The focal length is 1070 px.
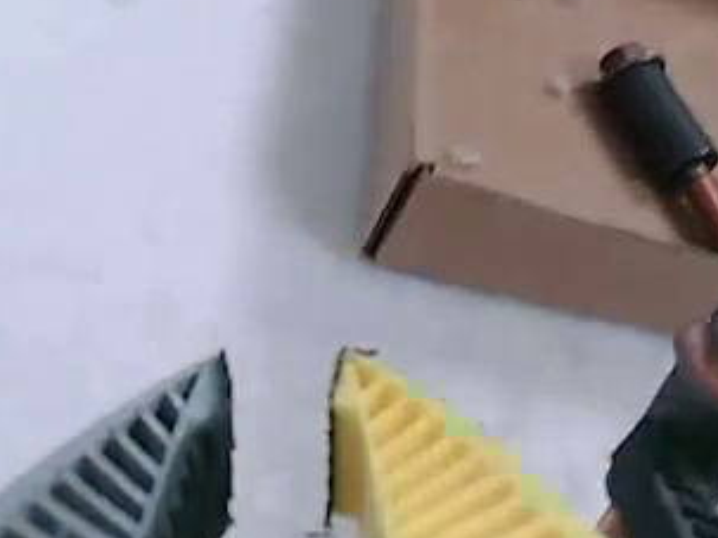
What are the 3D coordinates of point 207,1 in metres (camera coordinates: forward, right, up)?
(0.323, -0.047, 0.083)

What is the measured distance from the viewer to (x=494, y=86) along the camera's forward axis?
1.091 ft

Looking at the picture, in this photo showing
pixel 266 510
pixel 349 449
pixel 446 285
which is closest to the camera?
pixel 349 449

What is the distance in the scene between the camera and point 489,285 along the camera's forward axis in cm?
28.4

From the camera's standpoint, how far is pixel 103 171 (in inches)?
10.93

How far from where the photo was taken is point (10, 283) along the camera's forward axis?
0.253m

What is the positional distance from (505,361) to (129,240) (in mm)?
101

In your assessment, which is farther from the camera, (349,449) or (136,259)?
(136,259)

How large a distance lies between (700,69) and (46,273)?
22.7 centimetres

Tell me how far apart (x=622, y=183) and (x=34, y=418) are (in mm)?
183

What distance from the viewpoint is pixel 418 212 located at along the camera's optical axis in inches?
10.24

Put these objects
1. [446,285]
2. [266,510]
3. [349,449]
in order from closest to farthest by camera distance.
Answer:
[349,449]
[266,510]
[446,285]

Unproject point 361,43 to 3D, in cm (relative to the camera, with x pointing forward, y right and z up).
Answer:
(33.0, 0.1, 7.0)

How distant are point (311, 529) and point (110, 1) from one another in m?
0.168

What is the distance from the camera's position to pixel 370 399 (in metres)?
0.120

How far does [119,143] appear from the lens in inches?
11.20

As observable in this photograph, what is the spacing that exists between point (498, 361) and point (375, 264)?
0.131 feet

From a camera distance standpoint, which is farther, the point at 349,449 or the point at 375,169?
the point at 375,169

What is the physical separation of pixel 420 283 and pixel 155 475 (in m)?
0.186

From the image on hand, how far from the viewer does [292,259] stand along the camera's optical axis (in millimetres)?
277

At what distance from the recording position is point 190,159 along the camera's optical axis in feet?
0.941

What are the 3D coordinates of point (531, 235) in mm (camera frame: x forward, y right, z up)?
(264, 42, 8)
